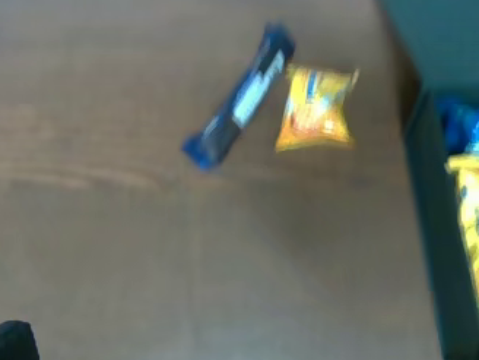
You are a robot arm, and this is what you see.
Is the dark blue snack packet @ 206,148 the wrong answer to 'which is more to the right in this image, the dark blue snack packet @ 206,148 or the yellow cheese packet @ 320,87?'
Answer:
yes
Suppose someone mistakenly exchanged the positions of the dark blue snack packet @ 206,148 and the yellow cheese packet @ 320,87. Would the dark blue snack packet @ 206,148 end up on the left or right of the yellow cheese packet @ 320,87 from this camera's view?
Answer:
right
